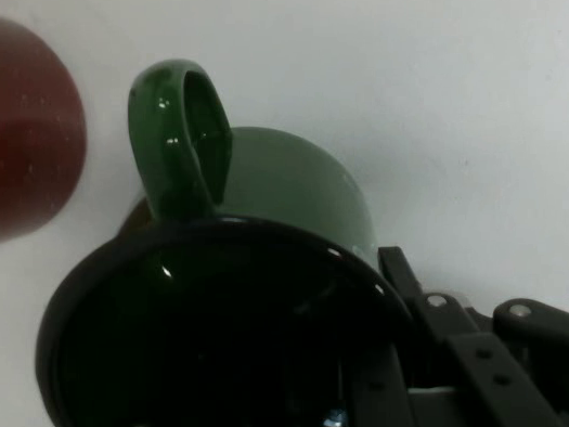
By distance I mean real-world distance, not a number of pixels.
The distance from point x=462, y=327 to point x=34, y=404 is 0.187m.
Of point x=366, y=400 and point x=515, y=341, the camera is farther from point x=515, y=341.
Seen from the camera, of point x=442, y=393 and point x=34, y=404 the further one is point x=34, y=404.
By my estimate, point x=514, y=152 is 0.221m from the camera.
Seen from the camera, point x=554, y=233 lies at a depth of 0.223m.
Relative to the camera, point x=462, y=327 sits at a depth of 0.139m.
